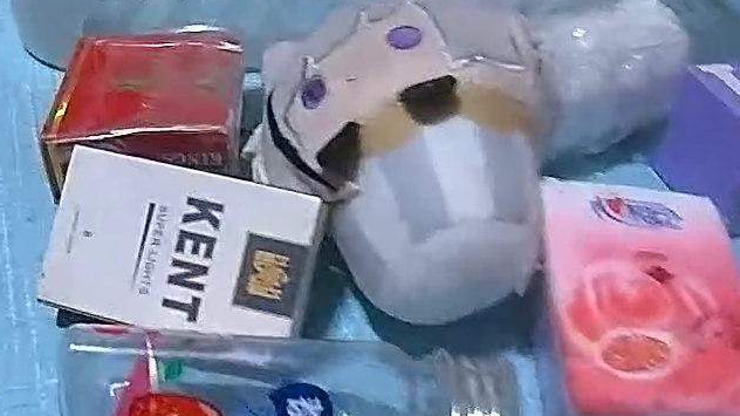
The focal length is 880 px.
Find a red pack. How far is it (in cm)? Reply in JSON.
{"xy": [149, 106], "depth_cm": 21.7}
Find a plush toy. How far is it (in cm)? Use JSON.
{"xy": [431, 176], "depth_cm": 16.8}
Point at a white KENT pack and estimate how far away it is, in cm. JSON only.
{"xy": [184, 258], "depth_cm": 18.0}
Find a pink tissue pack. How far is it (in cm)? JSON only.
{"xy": [653, 328], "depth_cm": 16.4}
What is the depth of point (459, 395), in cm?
14.6
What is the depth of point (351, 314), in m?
0.200
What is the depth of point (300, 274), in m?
0.176
